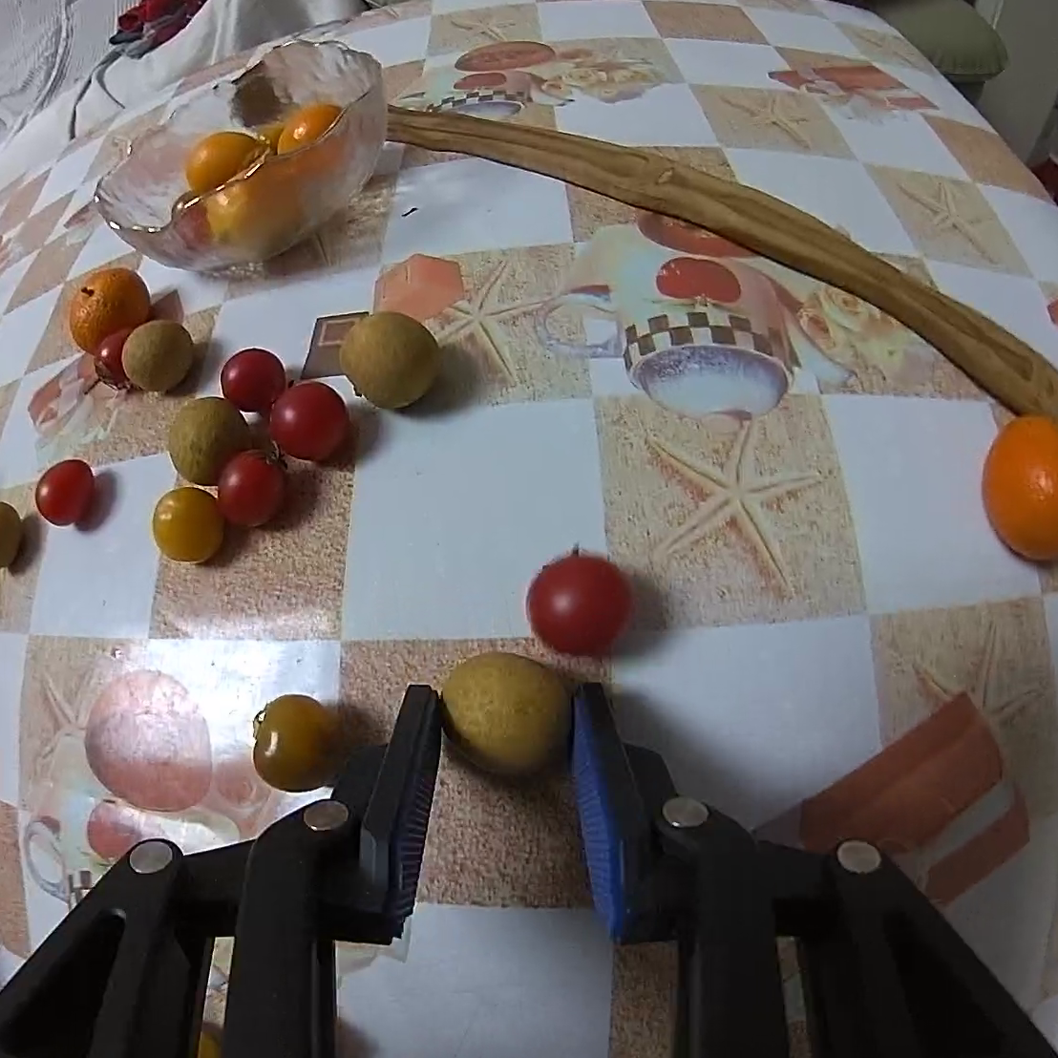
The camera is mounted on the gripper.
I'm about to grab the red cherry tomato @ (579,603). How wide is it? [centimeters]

2.2 cm

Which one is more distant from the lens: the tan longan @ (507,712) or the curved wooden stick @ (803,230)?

the curved wooden stick

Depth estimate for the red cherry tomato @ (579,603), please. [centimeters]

11.7 cm

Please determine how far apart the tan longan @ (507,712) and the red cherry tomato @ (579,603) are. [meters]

0.026 m

